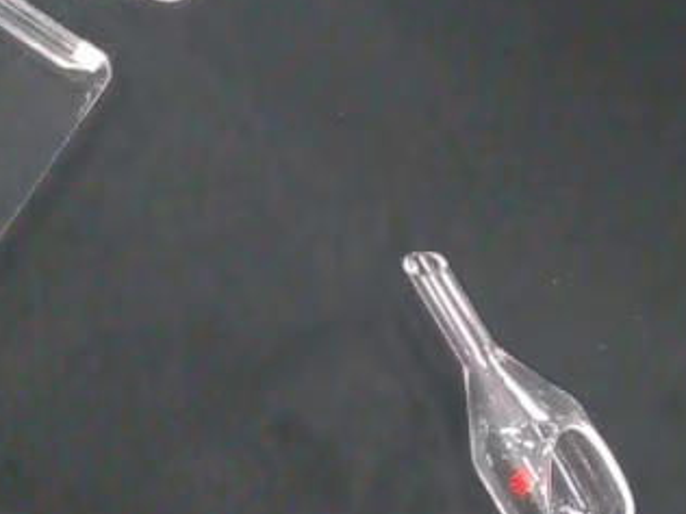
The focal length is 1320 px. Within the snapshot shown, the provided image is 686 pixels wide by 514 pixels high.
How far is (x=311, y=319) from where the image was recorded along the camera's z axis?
1.239 ft

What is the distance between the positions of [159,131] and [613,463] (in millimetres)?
162

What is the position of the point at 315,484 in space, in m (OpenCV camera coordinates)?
(-0.007, 0.062, 0.365)

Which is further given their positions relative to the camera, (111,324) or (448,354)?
(448,354)

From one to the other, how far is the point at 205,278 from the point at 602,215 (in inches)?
5.61

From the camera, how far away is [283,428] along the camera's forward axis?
1.199ft

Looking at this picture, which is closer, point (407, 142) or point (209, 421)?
point (209, 421)

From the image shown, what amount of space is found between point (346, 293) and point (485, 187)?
64 millimetres

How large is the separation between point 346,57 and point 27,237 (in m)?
0.12

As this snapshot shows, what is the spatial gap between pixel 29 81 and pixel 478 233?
141 mm

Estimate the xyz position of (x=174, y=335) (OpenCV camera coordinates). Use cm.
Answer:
(-4.5, 2.1, 35.9)

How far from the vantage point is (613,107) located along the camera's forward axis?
17.71 inches

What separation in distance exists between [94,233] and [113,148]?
25mm

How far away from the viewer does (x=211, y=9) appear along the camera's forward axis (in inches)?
15.38

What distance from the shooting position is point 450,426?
0.39 metres

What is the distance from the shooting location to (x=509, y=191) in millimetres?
421

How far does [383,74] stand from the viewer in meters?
0.41

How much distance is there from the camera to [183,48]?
0.38 meters

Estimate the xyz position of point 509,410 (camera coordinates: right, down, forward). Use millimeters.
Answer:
(48, 45, 386)

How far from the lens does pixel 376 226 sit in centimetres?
39.6

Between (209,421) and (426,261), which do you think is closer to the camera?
(209,421)
